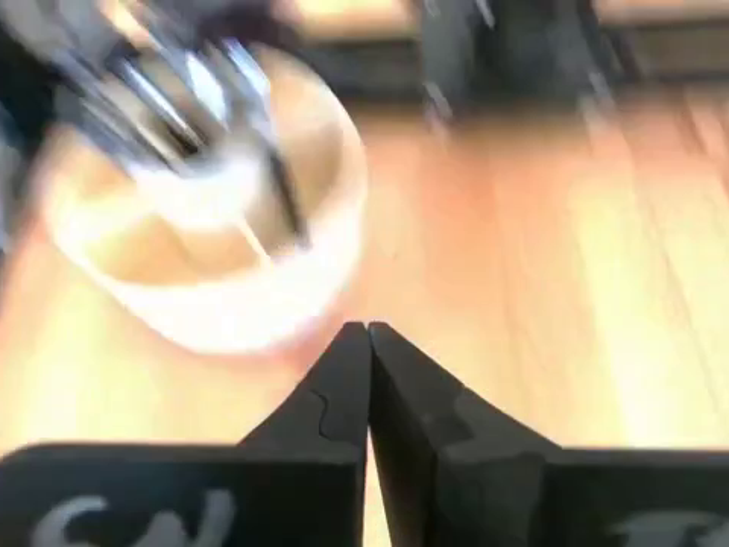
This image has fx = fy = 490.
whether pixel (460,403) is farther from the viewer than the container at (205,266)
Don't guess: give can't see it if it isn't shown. No.
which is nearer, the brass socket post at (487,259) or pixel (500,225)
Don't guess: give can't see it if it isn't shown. can't see it
